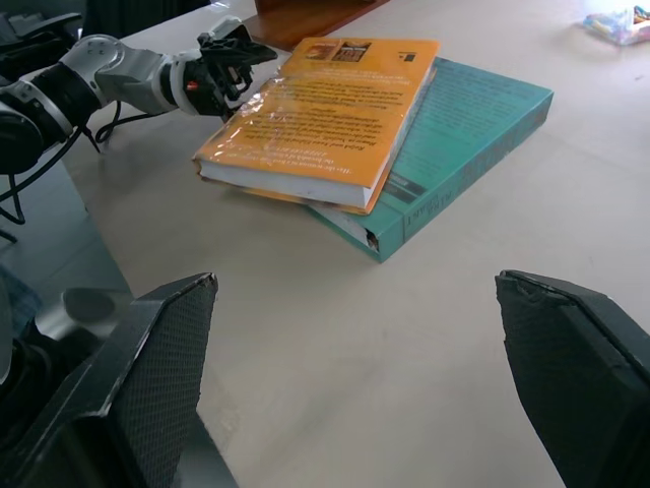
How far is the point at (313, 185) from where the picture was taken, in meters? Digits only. 0.304
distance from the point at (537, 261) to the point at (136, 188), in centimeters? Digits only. 37.9
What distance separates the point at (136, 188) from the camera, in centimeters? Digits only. 41.8
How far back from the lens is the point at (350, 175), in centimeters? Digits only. 29.1
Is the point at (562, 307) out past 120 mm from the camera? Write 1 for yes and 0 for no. 0
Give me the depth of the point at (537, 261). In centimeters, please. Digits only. 28.3
